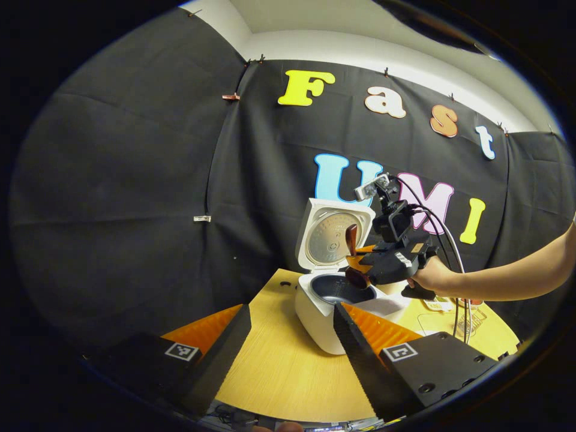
### What is the depth value of the spot at pixel (336,350)? Tell me briefly.
The camera is 356 mm from the spot at pixel (336,350).

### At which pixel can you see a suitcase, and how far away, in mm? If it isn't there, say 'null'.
null

### Point to the white rice cooker, then give the depth in mm. If it isn't there, say 'null'.
(318,318), 403 mm

